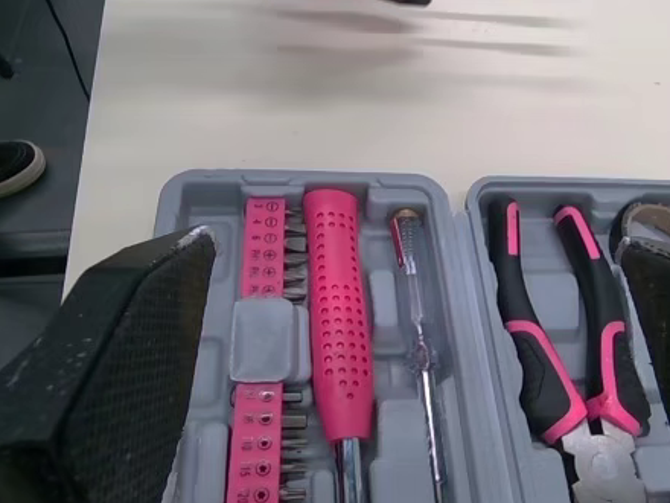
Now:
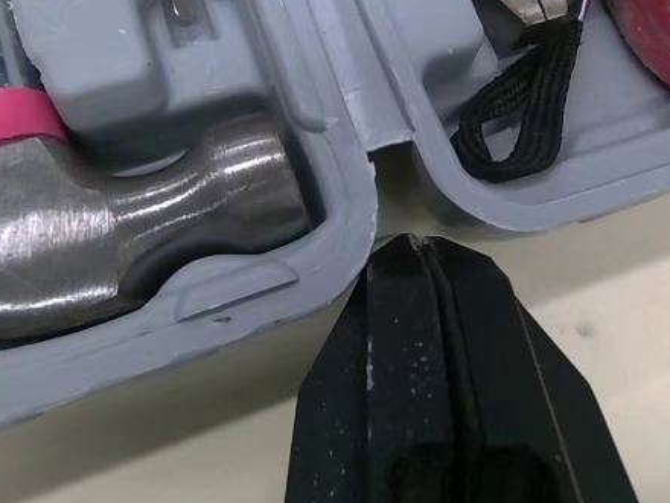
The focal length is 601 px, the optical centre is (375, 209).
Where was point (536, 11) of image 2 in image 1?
out of view
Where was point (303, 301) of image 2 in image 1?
out of view
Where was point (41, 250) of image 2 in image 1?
out of view
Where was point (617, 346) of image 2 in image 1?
out of view
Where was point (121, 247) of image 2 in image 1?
out of view
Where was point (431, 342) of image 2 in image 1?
on the gripper
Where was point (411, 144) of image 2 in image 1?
out of view
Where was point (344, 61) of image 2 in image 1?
out of view
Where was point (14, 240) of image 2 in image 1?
out of view
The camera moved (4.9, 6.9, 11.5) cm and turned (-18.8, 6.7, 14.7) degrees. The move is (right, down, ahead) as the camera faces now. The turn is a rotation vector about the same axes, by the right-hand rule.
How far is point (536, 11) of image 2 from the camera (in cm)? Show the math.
In image 1: out of view, so can't triangulate
Depth ≈ 9.9 cm
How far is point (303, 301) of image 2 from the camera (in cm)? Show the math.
In image 1: out of view, so can't triangulate
Depth ≈ 7.6 cm
